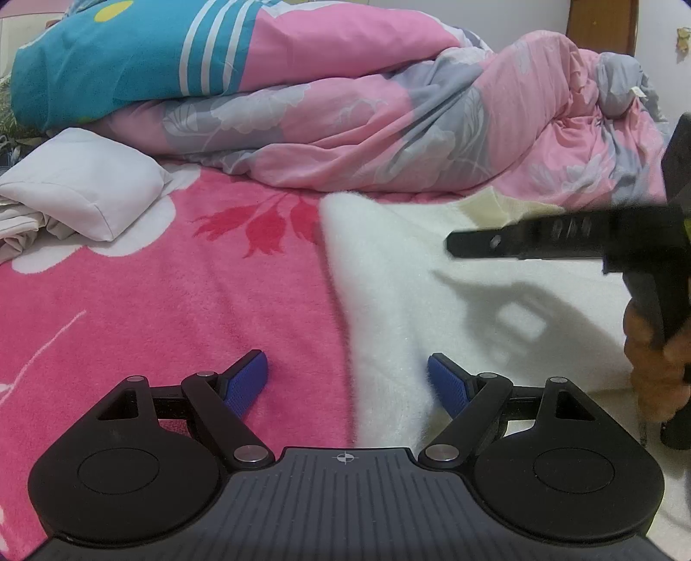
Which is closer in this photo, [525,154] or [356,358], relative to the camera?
[356,358]

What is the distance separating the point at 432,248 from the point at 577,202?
303 millimetres

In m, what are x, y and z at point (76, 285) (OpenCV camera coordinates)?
(-0.184, 0.001, 0.163)

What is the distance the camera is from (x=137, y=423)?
64 millimetres

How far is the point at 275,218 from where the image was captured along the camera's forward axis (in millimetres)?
283

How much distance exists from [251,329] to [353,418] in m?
0.07

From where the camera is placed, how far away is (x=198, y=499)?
4.5 cm

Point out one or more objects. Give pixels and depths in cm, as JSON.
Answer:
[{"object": "fuzzy white cloth", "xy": [389, 276], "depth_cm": 17.8}, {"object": "big rumpled quilt", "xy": [345, 116], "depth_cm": 31.9}, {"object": "fluffy pink blanket", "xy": [172, 310], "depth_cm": 16.7}]

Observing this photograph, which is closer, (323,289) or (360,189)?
(323,289)

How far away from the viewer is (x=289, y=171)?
326mm

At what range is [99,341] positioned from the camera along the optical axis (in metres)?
0.13

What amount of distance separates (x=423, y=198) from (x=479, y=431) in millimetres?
328

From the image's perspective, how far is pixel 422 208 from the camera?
0.30 meters

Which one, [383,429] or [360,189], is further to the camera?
[360,189]

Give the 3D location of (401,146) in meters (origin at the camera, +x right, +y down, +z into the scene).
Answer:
(0.057, -0.142, 0.310)

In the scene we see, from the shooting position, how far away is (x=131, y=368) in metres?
0.13

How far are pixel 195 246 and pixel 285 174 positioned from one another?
0.14 m

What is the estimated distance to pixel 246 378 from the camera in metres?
0.12
